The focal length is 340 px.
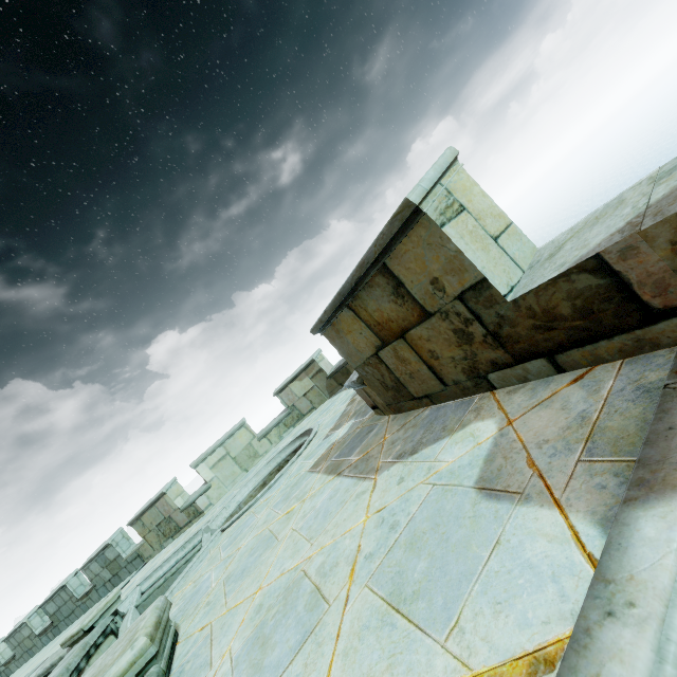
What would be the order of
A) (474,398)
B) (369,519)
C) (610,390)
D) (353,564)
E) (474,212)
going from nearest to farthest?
(610,390)
(353,564)
(474,212)
(369,519)
(474,398)

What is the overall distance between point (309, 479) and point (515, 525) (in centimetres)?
357

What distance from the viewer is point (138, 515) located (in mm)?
11344

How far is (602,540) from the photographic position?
1.12 meters

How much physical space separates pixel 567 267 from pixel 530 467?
1.02 metres

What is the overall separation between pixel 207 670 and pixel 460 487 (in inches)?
87.2

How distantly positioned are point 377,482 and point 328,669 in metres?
1.39

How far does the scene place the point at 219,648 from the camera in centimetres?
249

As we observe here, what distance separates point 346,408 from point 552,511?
5.97 meters

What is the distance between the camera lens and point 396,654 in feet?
4.40

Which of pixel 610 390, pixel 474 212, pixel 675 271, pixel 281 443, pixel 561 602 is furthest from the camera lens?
pixel 281 443

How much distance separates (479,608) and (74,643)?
33.5ft

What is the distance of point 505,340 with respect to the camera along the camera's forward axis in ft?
7.43

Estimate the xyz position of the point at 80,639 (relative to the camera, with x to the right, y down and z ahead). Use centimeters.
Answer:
(-544, 635, 714)

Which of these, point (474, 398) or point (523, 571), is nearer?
point (523, 571)

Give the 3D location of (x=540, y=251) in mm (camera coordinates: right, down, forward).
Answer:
(1341, -581, 2252)

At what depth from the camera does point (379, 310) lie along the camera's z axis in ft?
9.97

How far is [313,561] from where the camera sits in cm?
253

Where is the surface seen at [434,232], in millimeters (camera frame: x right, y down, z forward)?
(604, -670, 2135)

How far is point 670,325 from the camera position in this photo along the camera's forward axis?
1.56 metres

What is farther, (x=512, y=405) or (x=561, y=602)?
(x=512, y=405)

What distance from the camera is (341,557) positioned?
227cm
